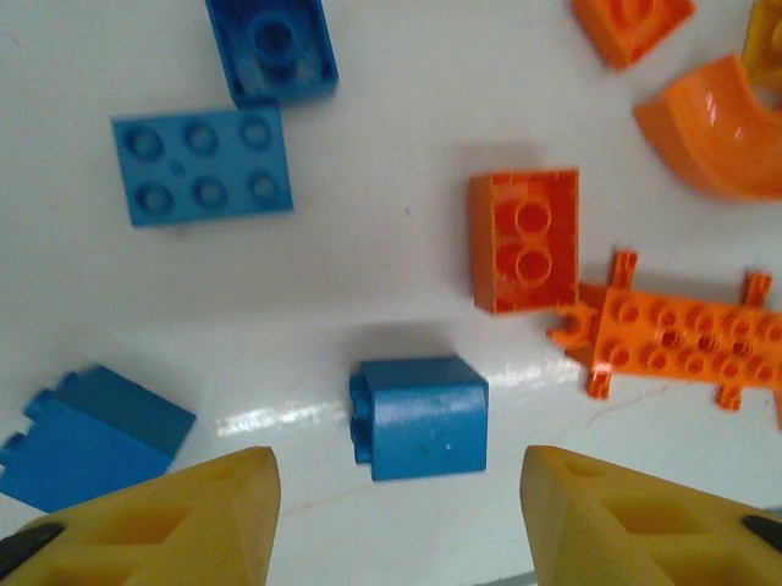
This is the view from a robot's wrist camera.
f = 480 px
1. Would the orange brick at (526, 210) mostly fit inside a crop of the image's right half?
yes
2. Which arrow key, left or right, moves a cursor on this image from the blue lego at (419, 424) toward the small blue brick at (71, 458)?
left
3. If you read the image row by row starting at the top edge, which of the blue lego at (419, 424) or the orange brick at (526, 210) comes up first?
the orange brick
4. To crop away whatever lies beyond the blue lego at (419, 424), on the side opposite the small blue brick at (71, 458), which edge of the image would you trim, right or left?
right
